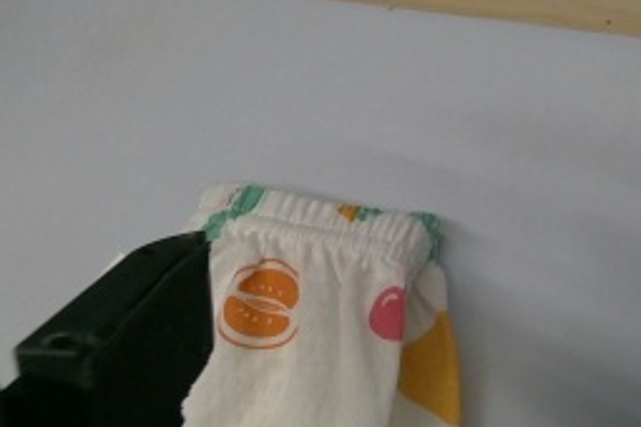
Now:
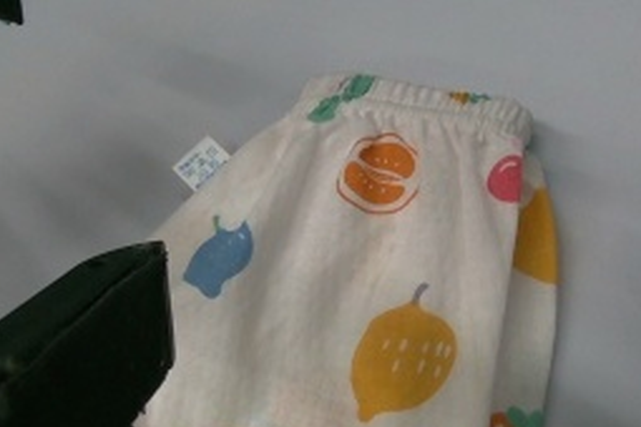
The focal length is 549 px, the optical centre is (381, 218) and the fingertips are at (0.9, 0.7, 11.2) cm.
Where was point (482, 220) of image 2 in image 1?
[360, 363]
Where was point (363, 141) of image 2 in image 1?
[243, 271]
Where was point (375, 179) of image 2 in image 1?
[261, 309]
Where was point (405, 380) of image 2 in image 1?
out of view
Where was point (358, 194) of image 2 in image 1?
[239, 331]
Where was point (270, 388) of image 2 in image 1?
out of view
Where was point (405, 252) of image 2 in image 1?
[287, 395]
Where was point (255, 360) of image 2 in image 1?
out of view
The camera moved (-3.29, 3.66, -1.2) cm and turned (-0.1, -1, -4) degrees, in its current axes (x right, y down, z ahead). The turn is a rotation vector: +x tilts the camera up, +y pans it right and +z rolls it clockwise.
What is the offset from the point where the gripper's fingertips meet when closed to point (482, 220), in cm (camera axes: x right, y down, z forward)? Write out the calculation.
Match in image 1: (360, 363)
Lens distortion: small
With the camera's turn undone = (360, 363) rotated by (0.1, 1, 4) degrees = (360, 360)
Disparity in y = 360 − 220 = 140 px
Pixels from centre = 360 − 218 = 142 px
Depth = (focal length × move down − pixels from centre × move ahead) ÷ disparity = (549 × 3.66 − 142 × (-1.2)) ÷ 140 = (2009.34 − (-170.4)) ÷ 140 = 2179.74 ÷ 140 = 15.6 cm
Right of the camera = (x − centre x) × depth ÷ focal length = (482 − 381) × 15.6 ÷ 549 = 2.9 cm
Down from the camera = (y − centre y) × depth ÷ focal length = (220 − 218) × 15.6 ÷ 549 = 0.1 cm
Offset = (right, down, depth) − fingertips = (2.9, 0.1, 15.6) − (0.9, 0.7, 11.2) = (2.0, -0.6, 4.4) cm
Is that point where the fingertips would close? no
